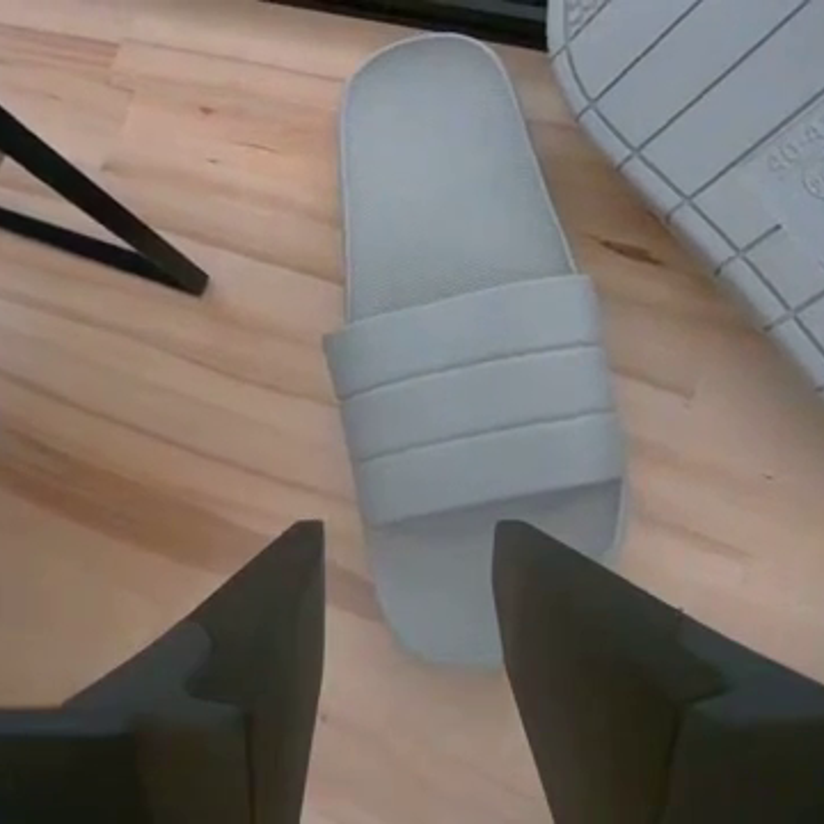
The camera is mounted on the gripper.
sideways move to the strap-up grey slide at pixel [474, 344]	right by 3.1 cm
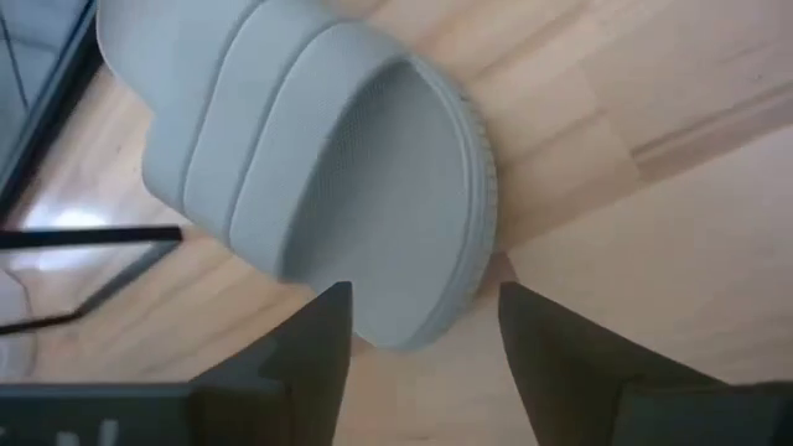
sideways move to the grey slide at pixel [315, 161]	left by 3.6 cm
